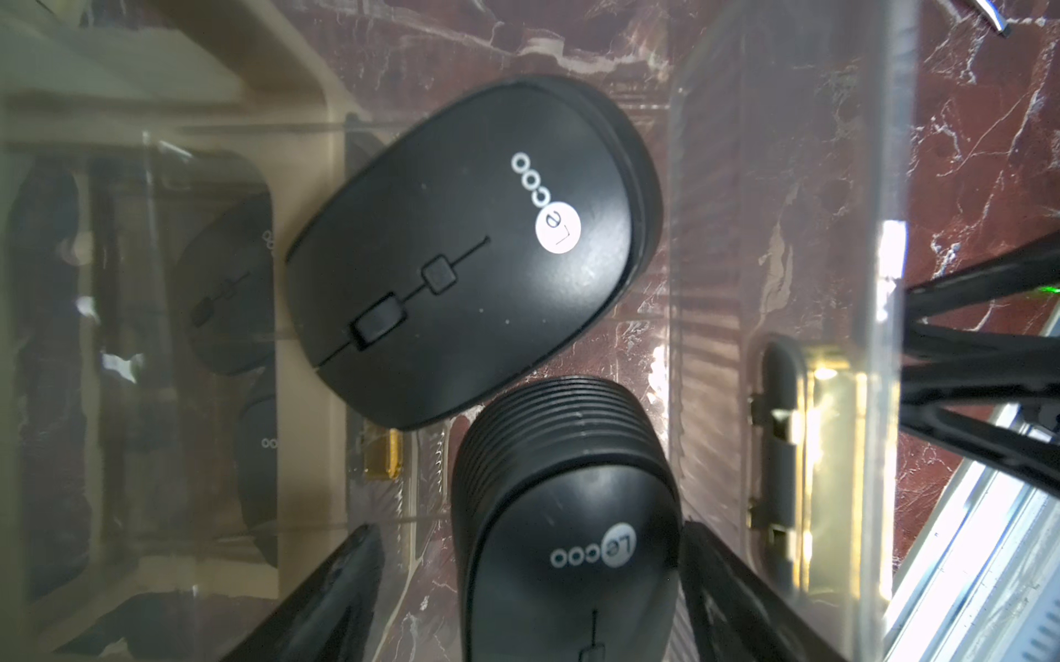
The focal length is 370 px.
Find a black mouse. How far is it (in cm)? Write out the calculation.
Location: (487, 238)
Edges: (399, 139), (549, 356)
Size in pixels = sqrt((549 - 399)**2 + (356 - 139)**2) = 264 px
Physical size ~ 5.5 cm
Depth = focal length * physical size / size in pixels = 370 * 5.5 / 264 = 7.7 cm
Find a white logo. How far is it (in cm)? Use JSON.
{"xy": [616, 550], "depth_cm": 9.1}
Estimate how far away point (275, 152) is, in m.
0.104
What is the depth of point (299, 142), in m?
0.104
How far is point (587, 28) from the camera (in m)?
0.257
